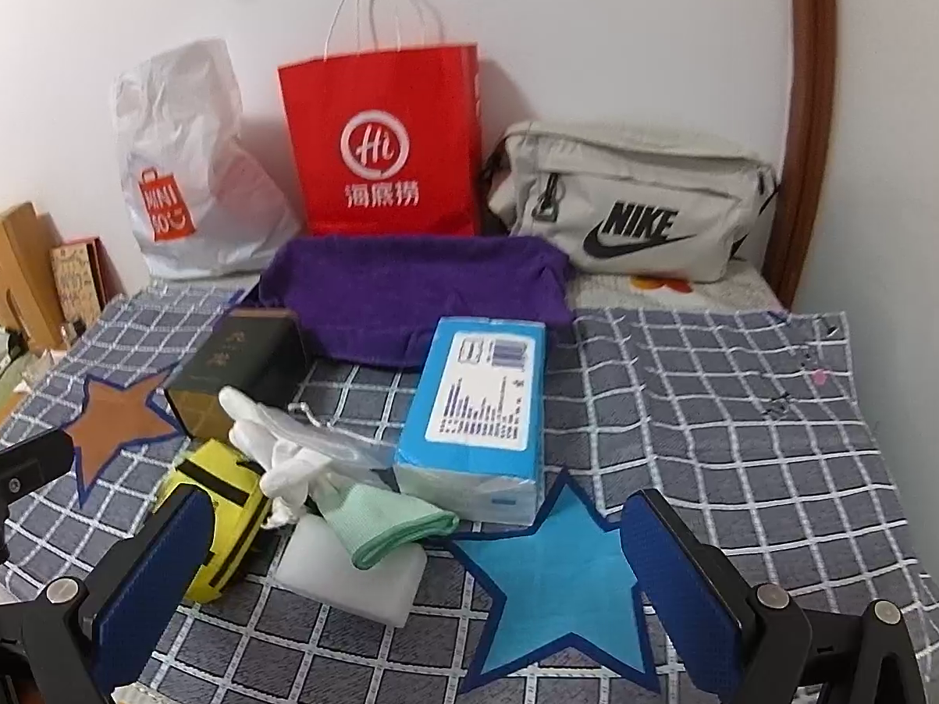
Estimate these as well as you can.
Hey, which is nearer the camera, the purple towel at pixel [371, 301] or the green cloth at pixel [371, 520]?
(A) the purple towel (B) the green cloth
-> (B) the green cloth
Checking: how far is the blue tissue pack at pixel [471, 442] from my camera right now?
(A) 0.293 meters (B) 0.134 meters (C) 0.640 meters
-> (A) 0.293 meters
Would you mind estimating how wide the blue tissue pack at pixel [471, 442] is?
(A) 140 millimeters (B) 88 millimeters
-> (B) 88 millimeters
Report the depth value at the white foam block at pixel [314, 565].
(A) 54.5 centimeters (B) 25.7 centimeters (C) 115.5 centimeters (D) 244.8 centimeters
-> (B) 25.7 centimeters
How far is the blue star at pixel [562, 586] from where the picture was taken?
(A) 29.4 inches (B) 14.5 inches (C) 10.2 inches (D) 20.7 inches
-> (C) 10.2 inches
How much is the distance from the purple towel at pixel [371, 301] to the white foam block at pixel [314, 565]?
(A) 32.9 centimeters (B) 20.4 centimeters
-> (A) 32.9 centimeters
